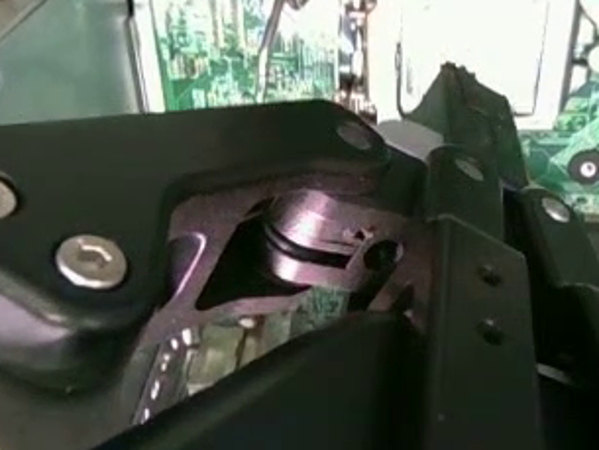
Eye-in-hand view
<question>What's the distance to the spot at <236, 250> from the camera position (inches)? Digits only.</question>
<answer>4.6</answer>
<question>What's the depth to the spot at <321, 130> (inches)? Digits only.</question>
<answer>4.4</answer>
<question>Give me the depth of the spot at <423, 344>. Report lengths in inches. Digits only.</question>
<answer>3.2</answer>
